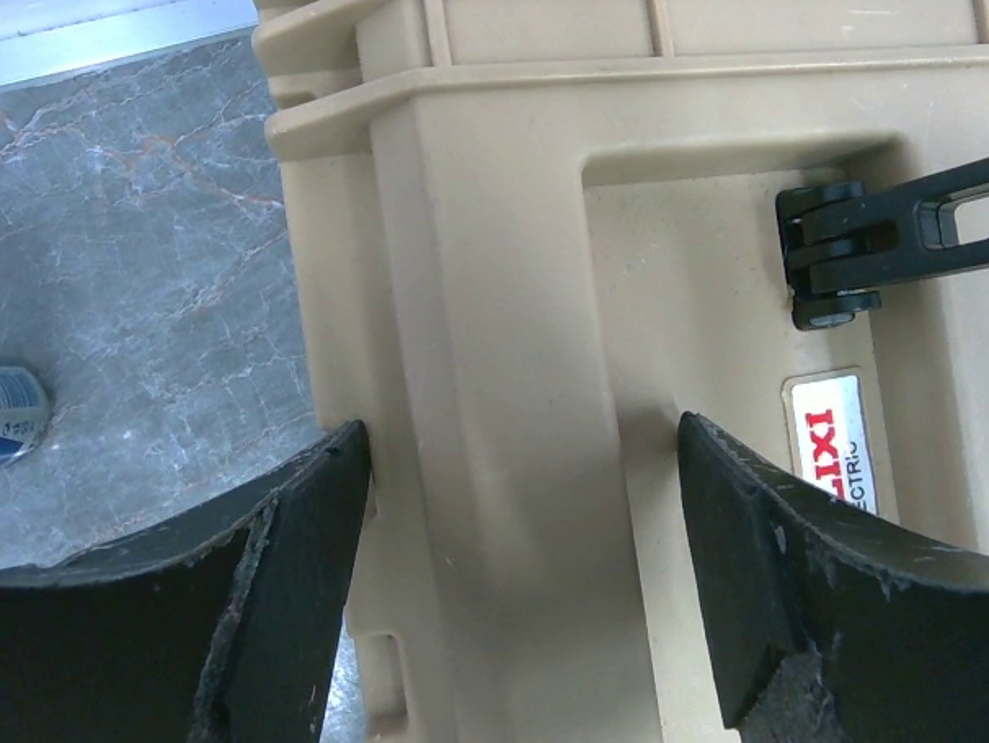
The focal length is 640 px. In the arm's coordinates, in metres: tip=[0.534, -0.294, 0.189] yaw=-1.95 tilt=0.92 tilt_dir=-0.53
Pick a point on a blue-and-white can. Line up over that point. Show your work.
Blue-and-white can: pixel (23, 399)
Where the gripper would land: (523, 437)
Error right in the picture: about -0.190 m
Error up in the picture: about 0.004 m
Picture right, in the arm's axes = (cos(yaw), sin(yaw)) = (cos(-1.95), sin(-1.95)) = (-0.370, -0.929)
Picture up, in the arm's axes = (-sin(yaw), cos(yaw)) = (0.929, -0.370)
Move = error right * picture right + error up * picture up = -0.190 * (-0.370, -0.929) + 0.004 * (0.929, -0.370) = (0.074, 0.175) m
New position = tip + move = (0.534, -0.294) + (0.074, 0.175) = (0.608, -0.119) m
Length of the move = sqrt(0.074^2 + 0.175^2) = 0.190 m
Lined up to begin with (within 0.02 m)? 0.190 >= 0.02, so no
